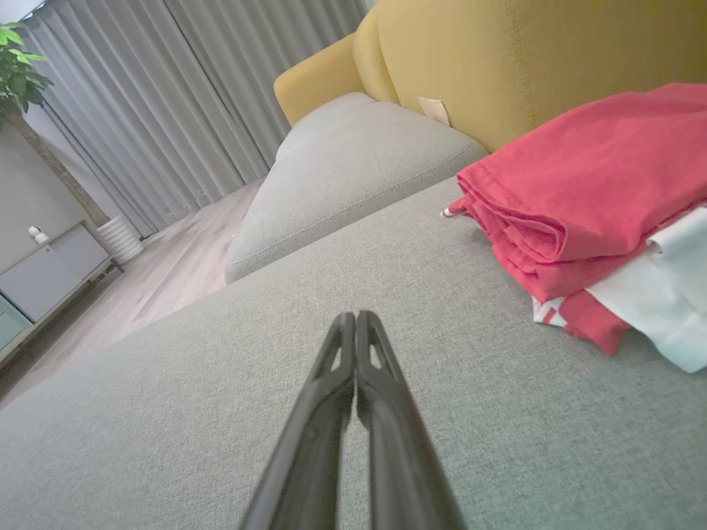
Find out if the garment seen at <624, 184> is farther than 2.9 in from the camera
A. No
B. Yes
B.
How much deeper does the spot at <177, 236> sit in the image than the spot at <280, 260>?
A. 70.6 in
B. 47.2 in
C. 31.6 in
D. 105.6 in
D.
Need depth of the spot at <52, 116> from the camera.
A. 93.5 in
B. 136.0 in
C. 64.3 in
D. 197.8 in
B.
